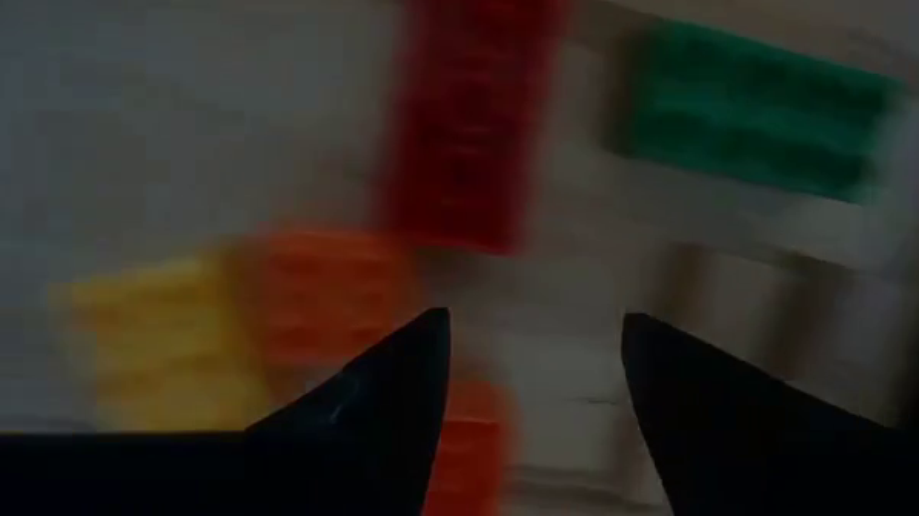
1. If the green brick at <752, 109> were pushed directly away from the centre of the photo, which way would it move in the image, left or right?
right
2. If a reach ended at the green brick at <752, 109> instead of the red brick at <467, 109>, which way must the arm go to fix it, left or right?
left
